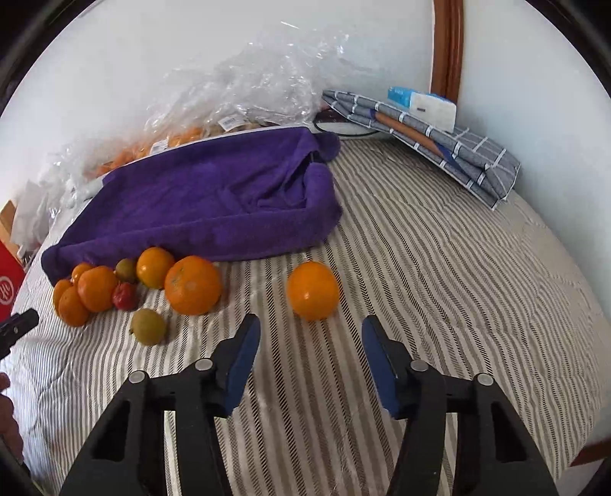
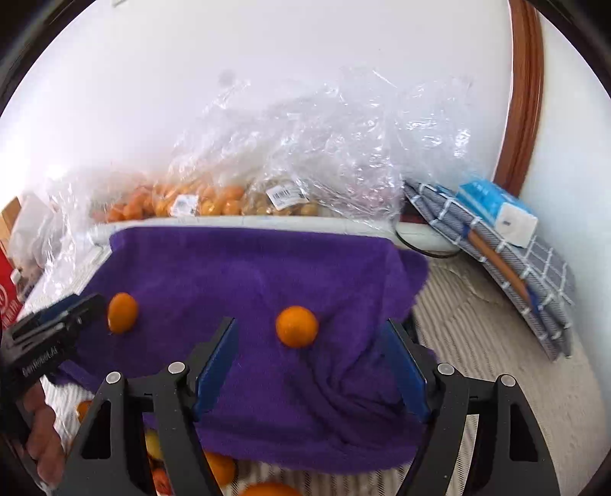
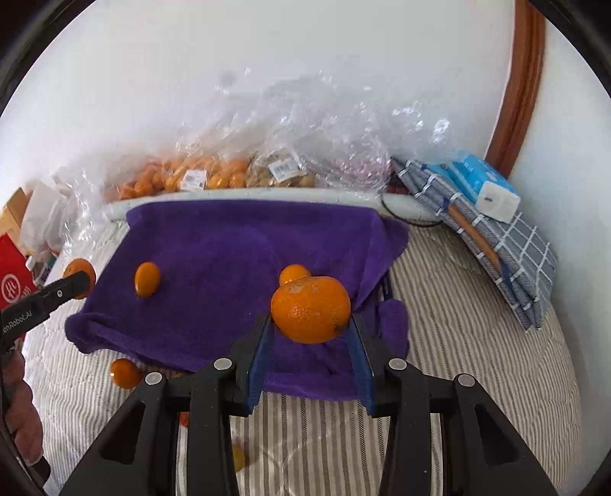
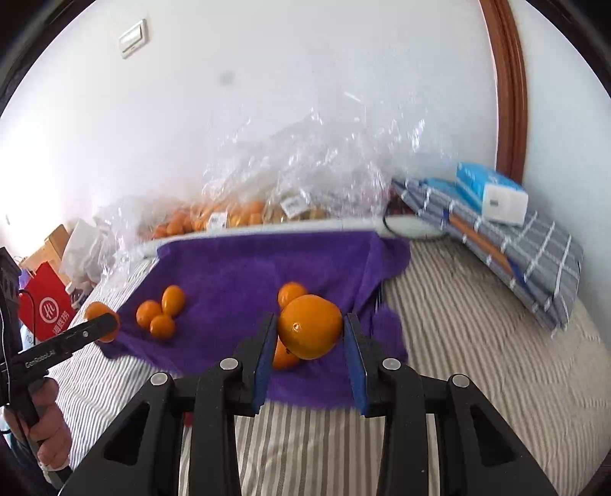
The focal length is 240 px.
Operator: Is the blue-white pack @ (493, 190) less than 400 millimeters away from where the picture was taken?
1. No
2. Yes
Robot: 2.
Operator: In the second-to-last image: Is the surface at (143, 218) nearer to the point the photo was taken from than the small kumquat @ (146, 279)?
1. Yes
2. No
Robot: 2.
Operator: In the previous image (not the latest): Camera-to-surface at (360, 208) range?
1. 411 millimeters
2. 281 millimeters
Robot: 2.
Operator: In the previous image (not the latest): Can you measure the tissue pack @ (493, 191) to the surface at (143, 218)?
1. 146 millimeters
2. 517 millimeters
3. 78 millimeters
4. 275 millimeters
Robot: 2.
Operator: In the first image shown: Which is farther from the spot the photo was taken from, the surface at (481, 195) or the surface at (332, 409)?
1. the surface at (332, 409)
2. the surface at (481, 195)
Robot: 2.
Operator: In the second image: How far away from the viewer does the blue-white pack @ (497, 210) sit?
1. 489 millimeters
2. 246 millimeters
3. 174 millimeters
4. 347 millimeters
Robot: 2.
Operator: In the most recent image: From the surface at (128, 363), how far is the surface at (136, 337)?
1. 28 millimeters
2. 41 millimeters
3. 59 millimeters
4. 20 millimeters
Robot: 2.
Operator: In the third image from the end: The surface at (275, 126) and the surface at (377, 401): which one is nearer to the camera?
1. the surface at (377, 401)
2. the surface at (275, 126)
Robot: 1.
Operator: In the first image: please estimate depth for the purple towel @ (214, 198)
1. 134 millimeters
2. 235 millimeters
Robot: 2.
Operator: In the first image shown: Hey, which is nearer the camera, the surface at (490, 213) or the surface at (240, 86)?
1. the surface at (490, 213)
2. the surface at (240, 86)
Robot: 1.
